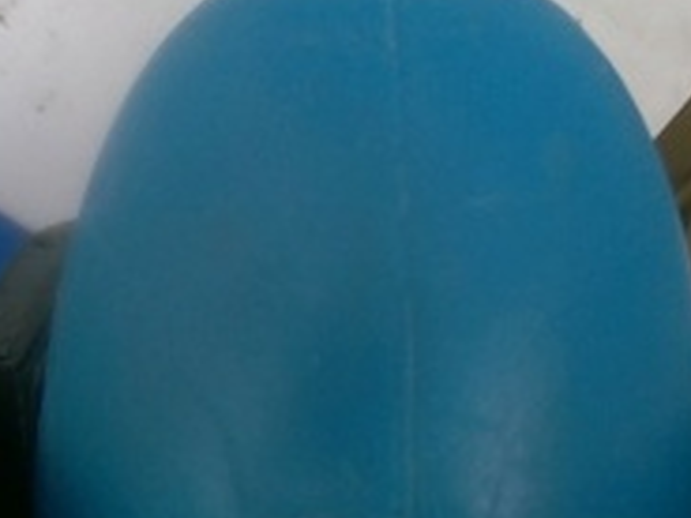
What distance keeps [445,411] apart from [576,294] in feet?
0.053

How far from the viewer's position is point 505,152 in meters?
0.076

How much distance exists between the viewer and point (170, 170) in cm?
7.4

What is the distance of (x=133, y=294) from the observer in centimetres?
7.1

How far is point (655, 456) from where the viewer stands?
7.2cm

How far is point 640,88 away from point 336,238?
12.48 inches

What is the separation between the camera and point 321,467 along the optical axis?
6.4 centimetres

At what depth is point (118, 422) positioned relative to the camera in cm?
6.8

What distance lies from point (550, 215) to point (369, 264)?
0.017 meters

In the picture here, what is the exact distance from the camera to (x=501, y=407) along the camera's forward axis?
6.7 centimetres

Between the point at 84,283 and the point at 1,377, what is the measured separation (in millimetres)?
11

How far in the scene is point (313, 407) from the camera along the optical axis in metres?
0.066

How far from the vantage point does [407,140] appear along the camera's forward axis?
0.075 meters

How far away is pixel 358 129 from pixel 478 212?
0.013m

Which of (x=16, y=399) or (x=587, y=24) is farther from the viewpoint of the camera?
(x=587, y=24)

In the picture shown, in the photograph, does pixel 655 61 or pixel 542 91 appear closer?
pixel 542 91

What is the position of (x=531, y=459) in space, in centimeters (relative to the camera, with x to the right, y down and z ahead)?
(1.4, 1.6, 6.7)

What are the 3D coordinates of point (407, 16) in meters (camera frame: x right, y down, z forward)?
(0.006, -0.024, 0.082)

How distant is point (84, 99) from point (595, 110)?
296 millimetres

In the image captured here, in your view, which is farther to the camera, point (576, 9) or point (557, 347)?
point (576, 9)

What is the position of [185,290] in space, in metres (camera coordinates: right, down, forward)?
(-0.014, 0.003, 0.070)
